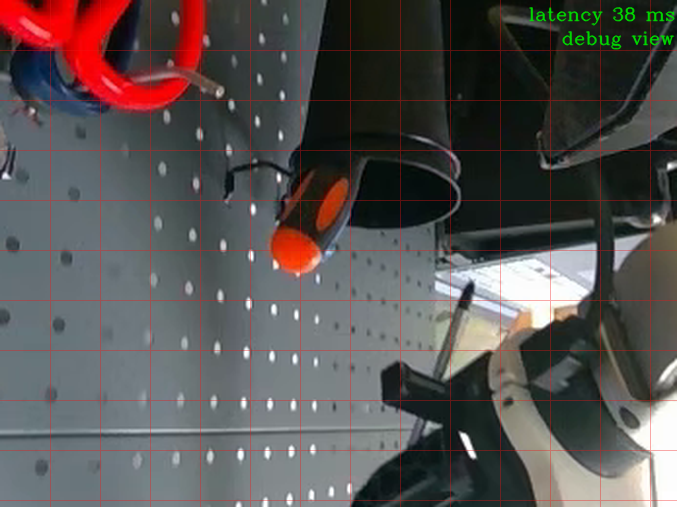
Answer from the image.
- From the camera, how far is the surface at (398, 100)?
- 34.1 centimetres.
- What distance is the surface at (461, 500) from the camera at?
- 27.7 centimetres.
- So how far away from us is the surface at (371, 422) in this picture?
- 51.0 centimetres.
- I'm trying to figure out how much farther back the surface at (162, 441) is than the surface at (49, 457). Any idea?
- 5.5 centimetres.
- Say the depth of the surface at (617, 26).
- 7.8 centimetres.
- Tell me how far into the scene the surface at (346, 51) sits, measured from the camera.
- 35.7 centimetres.
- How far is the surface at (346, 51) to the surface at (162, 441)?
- 19.1 centimetres.
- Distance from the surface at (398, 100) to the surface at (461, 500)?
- 16.9 centimetres.
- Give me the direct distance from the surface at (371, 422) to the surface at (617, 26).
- 45.3 centimetres.
